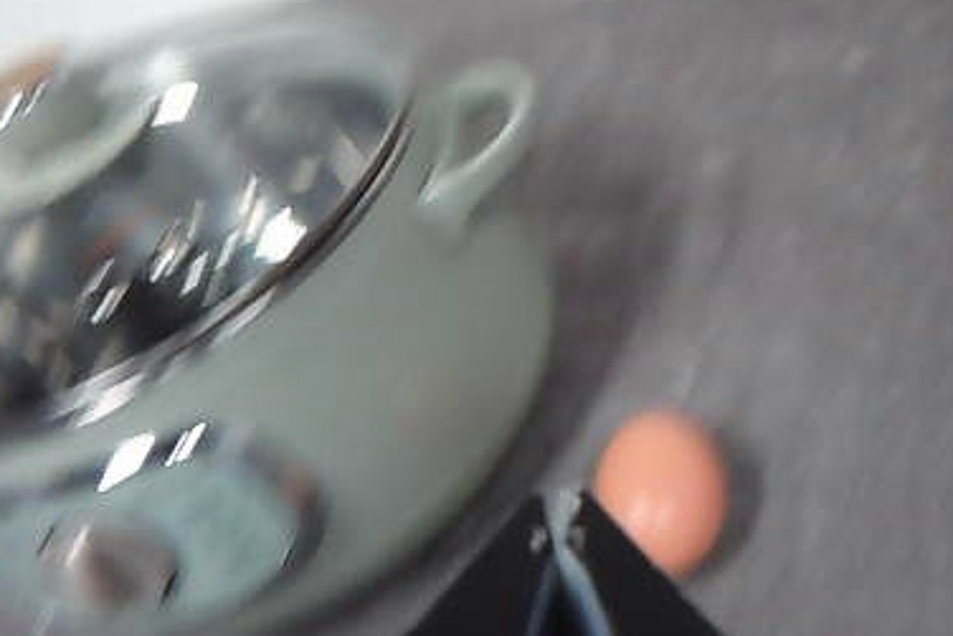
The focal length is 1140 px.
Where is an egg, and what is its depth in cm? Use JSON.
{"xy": [660, 487], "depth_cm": 35.8}
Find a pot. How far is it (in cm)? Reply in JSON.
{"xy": [277, 409], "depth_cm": 34.4}
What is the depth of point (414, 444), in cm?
37.7
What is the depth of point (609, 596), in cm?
10.2
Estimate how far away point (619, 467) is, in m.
0.369
